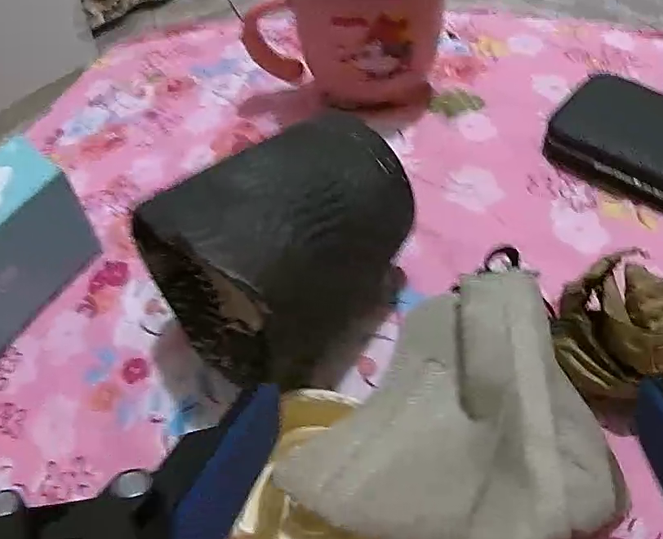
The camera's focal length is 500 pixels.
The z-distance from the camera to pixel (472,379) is 12 cm.
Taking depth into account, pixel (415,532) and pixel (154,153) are 23 cm apart.
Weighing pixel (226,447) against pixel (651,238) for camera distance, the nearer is pixel (226,447).
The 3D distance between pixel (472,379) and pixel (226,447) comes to 6 cm.
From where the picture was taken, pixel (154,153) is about 26 cm away.
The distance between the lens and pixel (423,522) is 10 cm.
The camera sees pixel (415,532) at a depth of 9 cm.
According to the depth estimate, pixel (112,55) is 37 cm from the camera.
